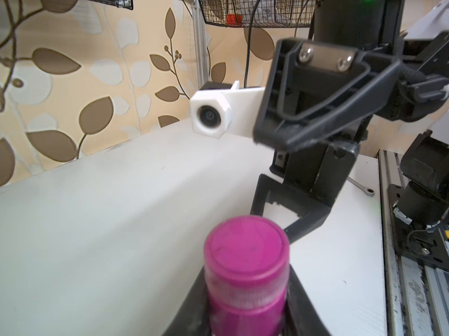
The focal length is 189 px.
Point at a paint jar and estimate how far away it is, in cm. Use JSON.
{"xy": [247, 261], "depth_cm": 6.9}
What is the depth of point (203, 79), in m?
0.823
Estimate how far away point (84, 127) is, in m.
0.512
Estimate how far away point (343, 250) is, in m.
0.302
